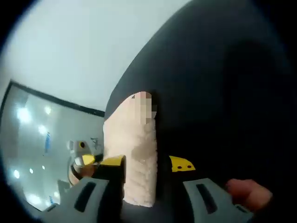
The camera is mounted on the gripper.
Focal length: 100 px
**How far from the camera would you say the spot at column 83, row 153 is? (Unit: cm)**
27.1

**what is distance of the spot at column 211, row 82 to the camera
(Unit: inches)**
3.5

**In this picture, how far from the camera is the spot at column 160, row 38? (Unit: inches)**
9.1

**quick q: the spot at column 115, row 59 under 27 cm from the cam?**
no

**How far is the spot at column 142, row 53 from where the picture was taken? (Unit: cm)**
33.1

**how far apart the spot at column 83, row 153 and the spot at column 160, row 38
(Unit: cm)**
46.3

